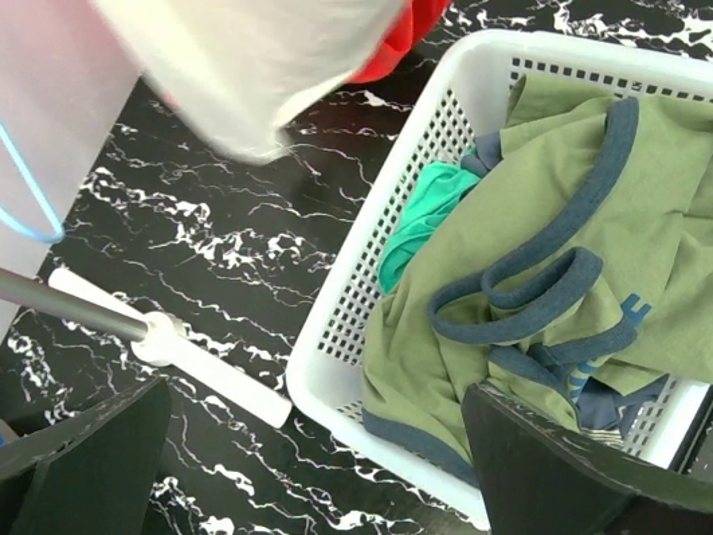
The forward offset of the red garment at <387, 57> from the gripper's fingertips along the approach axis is 16.5 in.
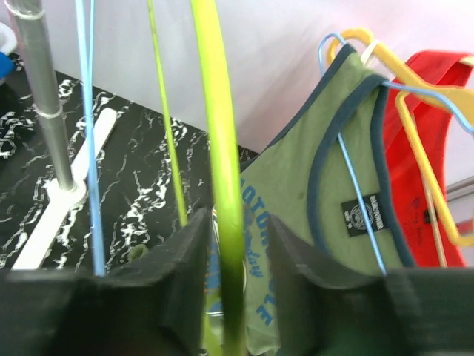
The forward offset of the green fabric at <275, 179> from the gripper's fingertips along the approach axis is 7.0 in.
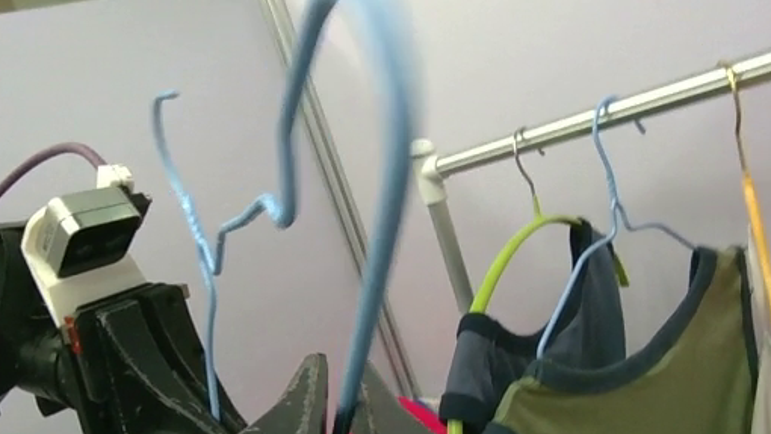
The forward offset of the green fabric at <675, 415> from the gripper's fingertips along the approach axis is 5.8 in.
